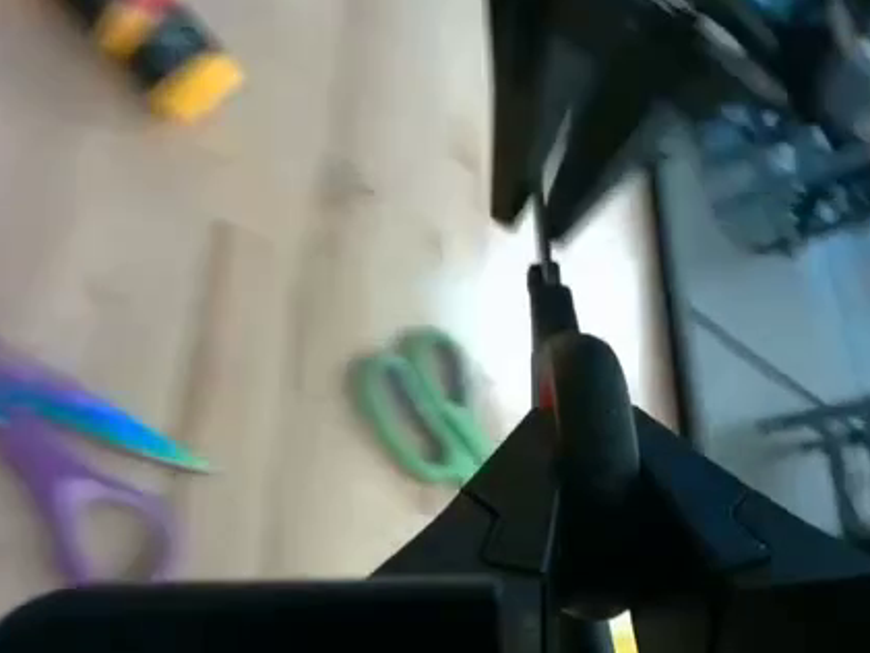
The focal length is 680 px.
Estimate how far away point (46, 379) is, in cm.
21.9
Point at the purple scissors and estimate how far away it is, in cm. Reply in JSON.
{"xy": [17, 397], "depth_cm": 21.1}
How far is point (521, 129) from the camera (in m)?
0.19
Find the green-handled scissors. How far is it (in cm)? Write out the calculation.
Pixel: (412, 381)
Edges: (399, 340), (441, 483)
Apparent size = √((441 − 399)² + (483 − 340)²) = 149 px
Physical size ≈ 7.6 cm
Distance from the camera = focal length × physical size ÷ apparent size = 680 × 7.6 ÷ 149 = 34.7 cm
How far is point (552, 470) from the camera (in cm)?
8.3
